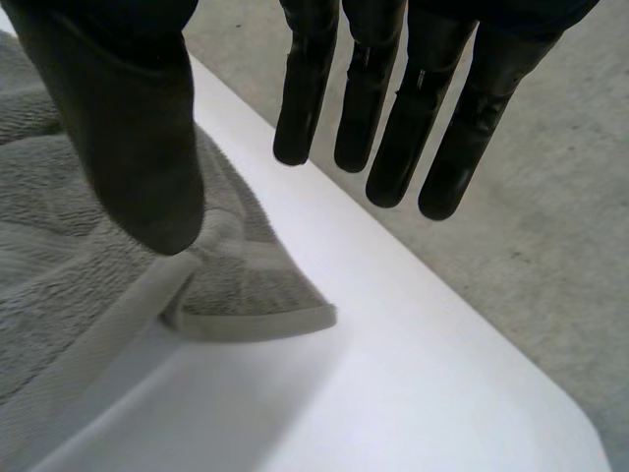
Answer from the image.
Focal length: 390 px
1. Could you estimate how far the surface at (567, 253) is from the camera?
54.8 centimeters.
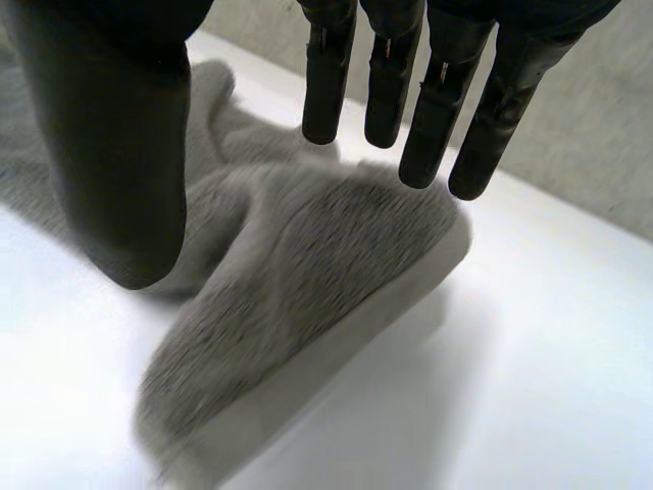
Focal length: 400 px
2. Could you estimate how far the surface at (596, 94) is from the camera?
50.3 centimeters.
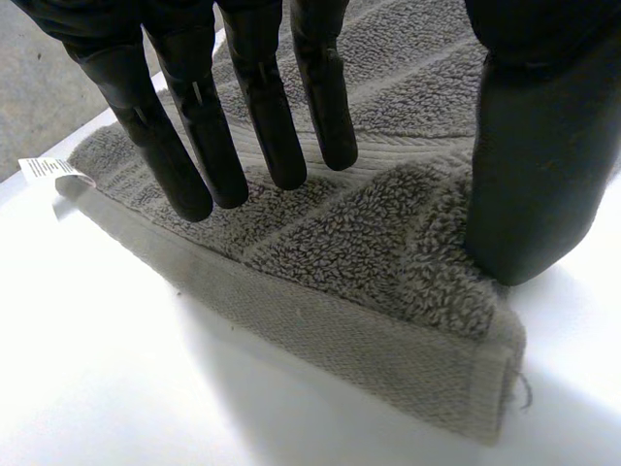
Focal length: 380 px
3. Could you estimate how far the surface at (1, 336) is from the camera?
20.4 centimeters.
